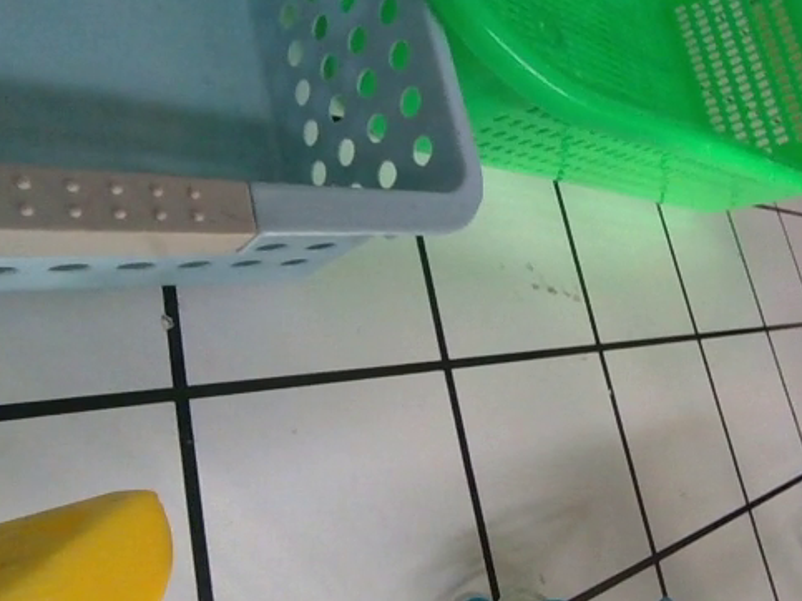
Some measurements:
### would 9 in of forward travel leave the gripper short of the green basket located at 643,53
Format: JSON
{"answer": true}

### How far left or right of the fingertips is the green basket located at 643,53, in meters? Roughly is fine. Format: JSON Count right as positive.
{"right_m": 0.11}

